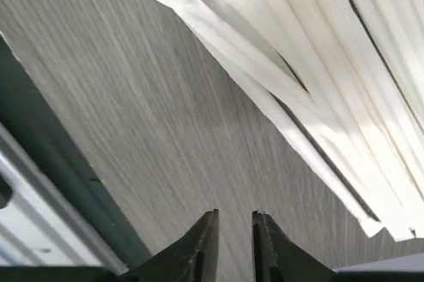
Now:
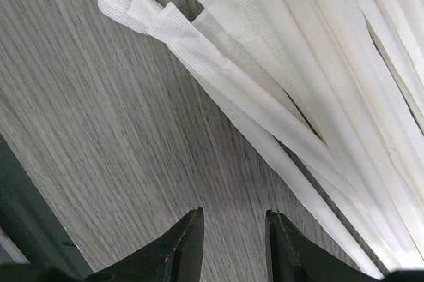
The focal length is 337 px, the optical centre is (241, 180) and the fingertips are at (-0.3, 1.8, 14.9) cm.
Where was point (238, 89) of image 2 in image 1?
[234, 48]
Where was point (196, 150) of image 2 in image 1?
[200, 98]
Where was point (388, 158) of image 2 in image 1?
[363, 105]
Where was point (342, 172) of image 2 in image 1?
[324, 120]
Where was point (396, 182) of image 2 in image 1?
[372, 127]
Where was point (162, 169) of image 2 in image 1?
[171, 115]
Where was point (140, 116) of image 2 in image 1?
[151, 69]
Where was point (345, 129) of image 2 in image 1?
[326, 81]
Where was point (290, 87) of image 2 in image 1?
[278, 45]
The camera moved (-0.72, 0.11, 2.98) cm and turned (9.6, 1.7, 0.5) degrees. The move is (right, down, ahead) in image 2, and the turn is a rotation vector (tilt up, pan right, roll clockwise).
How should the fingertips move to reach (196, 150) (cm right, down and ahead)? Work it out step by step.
Match in image 1: (200, 98)
Lens distortion: small
Without the rotation = (200, 98) rotated by (-9.6, -1.7, -0.5) degrees = (191, 156)
Shift in y = 156 − 150 = 6 px, too small to triangulate
Depth by eye ≈ 15.3 cm
Right of the camera = (x − centre x) × depth ÷ focal length = (196 − 241) × 15.3 ÷ 337 = -2.0 cm
Down from the camera = (y − centre y) × depth ÷ focal length = (150 − 180) × 15.3 ÷ 337 = -1.4 cm
From the fingertips = (right, down, depth) − fingertips = (-2.0, -1.4, 15.3) − (-0.3, 1.8, 14.9) = (-1.7, -3.2, 0.4) cm
Would closing now pinch that exact spot? no
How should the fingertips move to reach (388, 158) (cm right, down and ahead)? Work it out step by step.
Match in image 1: (363, 105)
Lens distortion: small
Without the rotation = (363, 105) rotated by (-9.6, -1.7, -0.5) degrees = (349, 162)
Shift in x = 349 − 388 = -39 px
Pixels from centre = 349 − 241 = 108 px
Depth = (focal length × move right − pixels from centre × move ahead) ÷ shift = (337 × (-0.72) − 108 × 2.98) ÷ (-39) = (-242.64 − 321.84) ÷ (-39) = -564.48 ÷ (-39) = 14.5 cm
Right of the camera = (x − centre x) × depth ÷ focal length = (388 − 241) × 14.5 ÷ 337 = 6.3 cm
Down from the camera = (y − centre y) × depth ÷ focal length = (158 − 180) × 14.5 ÷ 337 = -0.9 cm
From the fingertips = (right, down, depth) − fingertips = (6.3, -0.9, 14.5) − (-0.3, 1.8, 14.9) = (6.6, -2.7, -0.4) cm
Would closing now pinch that exact spot? no
